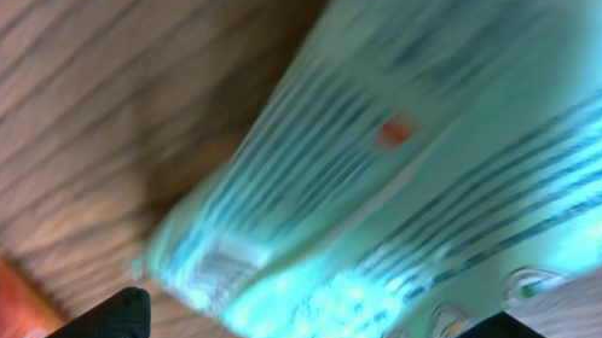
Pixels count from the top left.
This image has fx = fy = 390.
Looking through the camera, pixel 169,211 is about 11.3cm away.
Of pixel 92,83 and pixel 417,69, the one farther from the camera is pixel 92,83.
Straight-line distance, pixel 417,69 to pixel 75,54: 8.1cm.
From the lens, pixel 349,18 is about 8.0cm away.
The distance between the lens and pixel 322,35 is 8.3cm.
Pixel 75,54 has a depth from the camera of 9.6cm.
